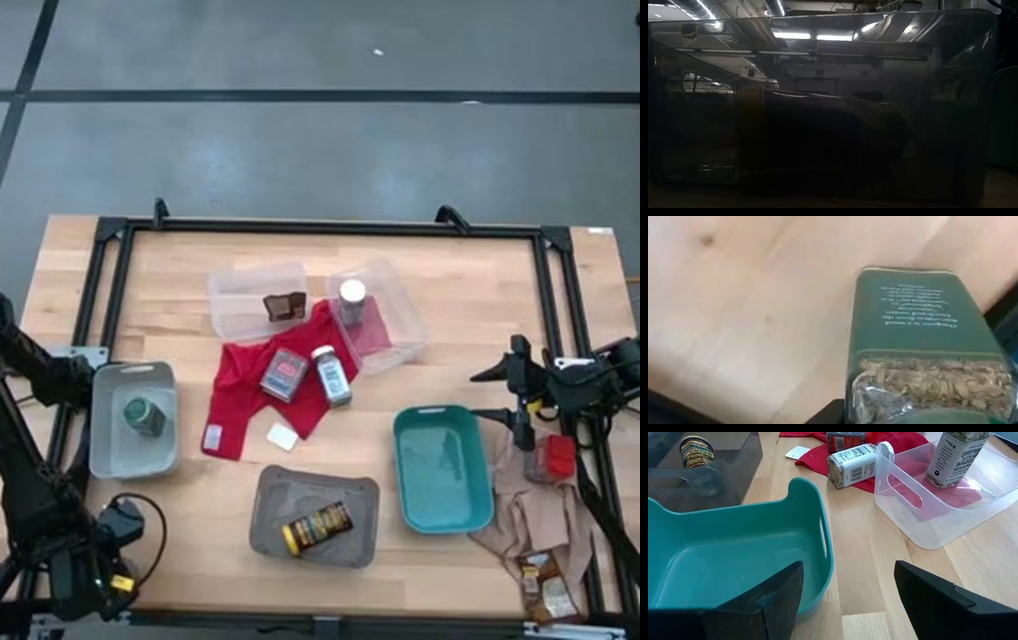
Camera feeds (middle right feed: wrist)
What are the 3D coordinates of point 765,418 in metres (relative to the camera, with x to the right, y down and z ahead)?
(-0.034, 0.050, 0.183)

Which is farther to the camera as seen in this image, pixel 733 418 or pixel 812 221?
pixel 733 418

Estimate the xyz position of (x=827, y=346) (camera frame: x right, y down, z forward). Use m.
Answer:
(-0.002, 0.012, 0.169)

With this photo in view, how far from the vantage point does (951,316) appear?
103mm

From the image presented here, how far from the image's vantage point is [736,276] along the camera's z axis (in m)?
0.151

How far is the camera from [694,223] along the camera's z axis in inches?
5.57

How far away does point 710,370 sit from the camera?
16.8 cm

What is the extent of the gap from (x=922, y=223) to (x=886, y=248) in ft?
0.060

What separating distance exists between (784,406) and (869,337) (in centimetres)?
10.2

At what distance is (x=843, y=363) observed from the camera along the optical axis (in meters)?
0.173

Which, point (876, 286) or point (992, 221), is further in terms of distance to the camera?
point (992, 221)

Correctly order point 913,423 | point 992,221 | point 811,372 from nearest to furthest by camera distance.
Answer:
point 913,423, point 992,221, point 811,372

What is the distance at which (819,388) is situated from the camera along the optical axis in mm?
178

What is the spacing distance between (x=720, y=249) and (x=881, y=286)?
6.4cm

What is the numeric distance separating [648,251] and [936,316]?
109 mm

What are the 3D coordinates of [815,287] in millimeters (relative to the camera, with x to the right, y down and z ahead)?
(-7, -13, 156)

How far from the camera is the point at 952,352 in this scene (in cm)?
8.3

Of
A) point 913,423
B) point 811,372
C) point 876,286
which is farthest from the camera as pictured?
point 811,372

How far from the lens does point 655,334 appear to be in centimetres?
15.8

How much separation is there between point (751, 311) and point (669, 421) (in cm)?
6.1

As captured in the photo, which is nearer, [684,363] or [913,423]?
[913,423]

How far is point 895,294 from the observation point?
12.1cm

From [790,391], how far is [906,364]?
0.107m
